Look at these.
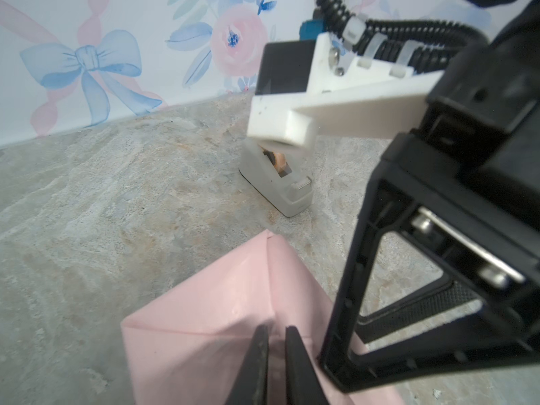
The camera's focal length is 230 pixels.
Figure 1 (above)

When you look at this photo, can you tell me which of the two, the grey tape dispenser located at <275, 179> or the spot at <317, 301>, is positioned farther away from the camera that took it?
the grey tape dispenser located at <275, 179>
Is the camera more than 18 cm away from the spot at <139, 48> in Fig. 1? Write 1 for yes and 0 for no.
1
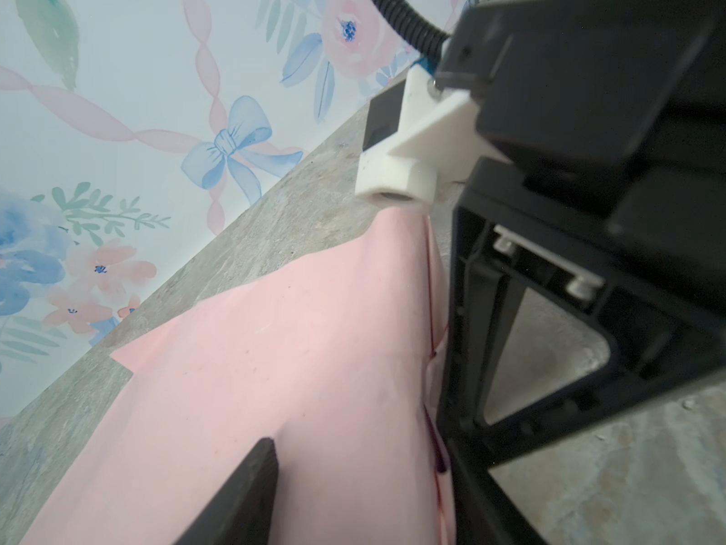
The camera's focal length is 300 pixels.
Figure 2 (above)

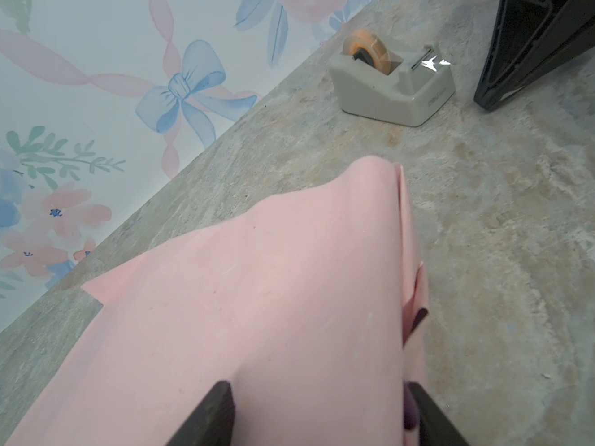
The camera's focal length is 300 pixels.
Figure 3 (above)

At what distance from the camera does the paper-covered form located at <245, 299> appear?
I'd say 11.8 cm.
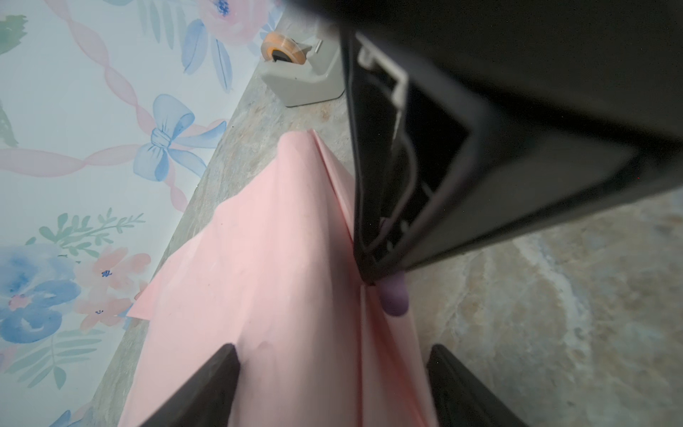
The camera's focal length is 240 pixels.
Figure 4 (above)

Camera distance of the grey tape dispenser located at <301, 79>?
Around 24.6 cm.
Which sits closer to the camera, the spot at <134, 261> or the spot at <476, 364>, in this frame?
The nearer one is the spot at <476, 364>.
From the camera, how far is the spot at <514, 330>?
Close to 9.8 cm.
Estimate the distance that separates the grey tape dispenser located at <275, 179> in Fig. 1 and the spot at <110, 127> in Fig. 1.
Approximately 28.1 cm.
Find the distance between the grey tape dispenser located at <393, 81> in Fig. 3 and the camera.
Somewhere near 25.0 cm.
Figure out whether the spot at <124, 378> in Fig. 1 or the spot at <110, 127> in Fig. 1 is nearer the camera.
Should be the spot at <124, 378> in Fig. 1.
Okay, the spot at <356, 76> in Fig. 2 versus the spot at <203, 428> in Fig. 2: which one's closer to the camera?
The spot at <203, 428> in Fig. 2 is closest.
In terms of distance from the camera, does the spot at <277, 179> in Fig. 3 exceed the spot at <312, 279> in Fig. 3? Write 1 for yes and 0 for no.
1
